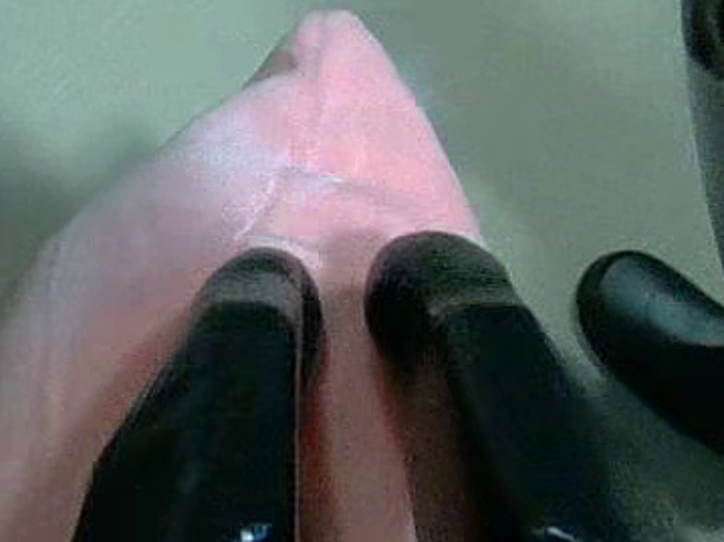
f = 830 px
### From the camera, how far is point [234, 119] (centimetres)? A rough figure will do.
15 centimetres, roughly.

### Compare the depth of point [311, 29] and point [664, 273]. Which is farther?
Looks like point [664, 273].

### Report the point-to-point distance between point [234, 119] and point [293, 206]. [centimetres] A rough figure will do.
~3 centimetres

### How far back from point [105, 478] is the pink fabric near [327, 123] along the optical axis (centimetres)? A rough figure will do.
The gap is 8 centimetres.

